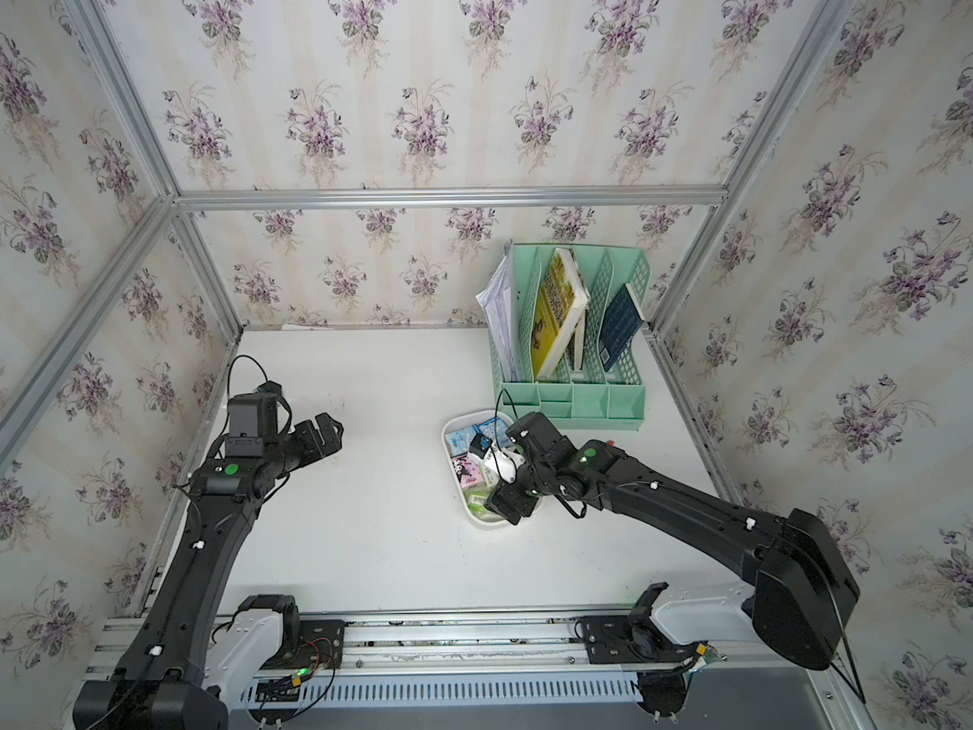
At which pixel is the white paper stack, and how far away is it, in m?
(497, 297), 0.879 m
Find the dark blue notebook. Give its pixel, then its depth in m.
(623, 319), 1.061 m
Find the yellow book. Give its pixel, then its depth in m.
(563, 297), 0.961 m
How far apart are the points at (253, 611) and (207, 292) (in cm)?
80.0
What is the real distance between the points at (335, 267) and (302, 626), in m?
0.79
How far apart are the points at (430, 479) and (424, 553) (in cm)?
15.9
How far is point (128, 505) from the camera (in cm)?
84.7
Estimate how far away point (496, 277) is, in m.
0.91
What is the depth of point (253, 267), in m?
1.12
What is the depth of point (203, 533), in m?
0.47
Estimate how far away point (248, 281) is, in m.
1.16
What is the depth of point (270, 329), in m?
1.25
